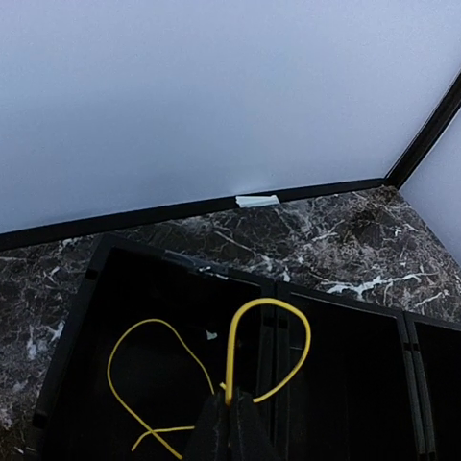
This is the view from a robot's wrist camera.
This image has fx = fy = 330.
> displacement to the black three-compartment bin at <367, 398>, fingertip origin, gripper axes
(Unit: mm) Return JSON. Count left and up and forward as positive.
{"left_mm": -119, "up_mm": -134, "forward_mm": 95}
